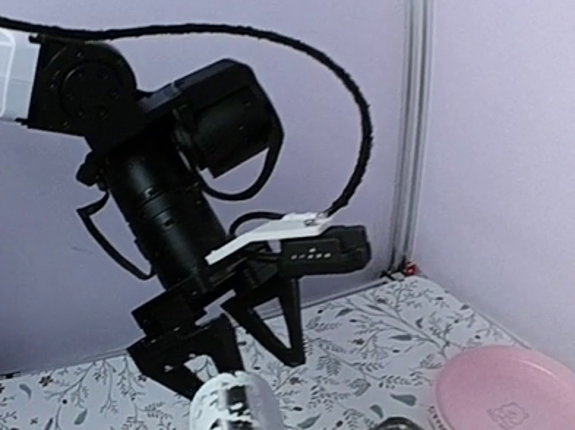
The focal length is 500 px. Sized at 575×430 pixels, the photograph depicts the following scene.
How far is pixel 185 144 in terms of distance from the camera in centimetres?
32.4

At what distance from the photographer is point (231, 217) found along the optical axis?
679mm

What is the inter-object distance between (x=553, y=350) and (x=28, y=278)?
702 millimetres

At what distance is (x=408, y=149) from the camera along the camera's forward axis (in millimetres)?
780

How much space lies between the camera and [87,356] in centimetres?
65.4

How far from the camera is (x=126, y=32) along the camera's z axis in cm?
30.7

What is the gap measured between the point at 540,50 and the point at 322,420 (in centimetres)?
50.9

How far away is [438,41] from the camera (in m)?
0.698

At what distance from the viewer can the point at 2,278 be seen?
558 mm

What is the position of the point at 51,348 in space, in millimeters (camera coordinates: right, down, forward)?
(-325, 189, 624)

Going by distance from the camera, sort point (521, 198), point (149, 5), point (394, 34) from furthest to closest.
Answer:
1. point (394, 34)
2. point (521, 198)
3. point (149, 5)

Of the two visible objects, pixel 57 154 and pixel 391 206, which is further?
pixel 391 206

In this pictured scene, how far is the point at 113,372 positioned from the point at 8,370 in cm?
18.5

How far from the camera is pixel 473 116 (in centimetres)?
67.3

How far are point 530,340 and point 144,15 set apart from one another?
65.8 centimetres

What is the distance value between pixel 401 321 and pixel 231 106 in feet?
1.539

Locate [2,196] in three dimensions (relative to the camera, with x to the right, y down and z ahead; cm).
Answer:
(-33.8, -2.1, 52.5)

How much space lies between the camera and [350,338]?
0.648m

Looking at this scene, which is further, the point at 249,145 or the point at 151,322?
the point at 249,145

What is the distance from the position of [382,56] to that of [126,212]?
519 mm

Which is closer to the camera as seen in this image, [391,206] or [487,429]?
[487,429]

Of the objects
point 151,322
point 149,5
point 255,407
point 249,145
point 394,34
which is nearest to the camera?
point 255,407

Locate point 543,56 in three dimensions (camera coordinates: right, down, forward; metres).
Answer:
(0.322, -0.194, 0.546)
